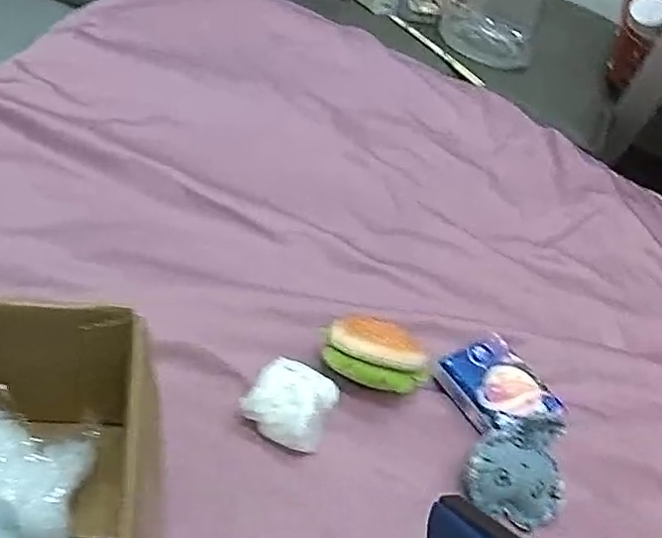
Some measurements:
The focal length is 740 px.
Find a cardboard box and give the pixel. 138,462
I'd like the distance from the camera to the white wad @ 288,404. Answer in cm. 38.4 cm
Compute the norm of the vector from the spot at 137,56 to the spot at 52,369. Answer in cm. 36.3 cm
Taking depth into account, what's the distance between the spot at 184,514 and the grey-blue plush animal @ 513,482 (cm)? 17.6 cm
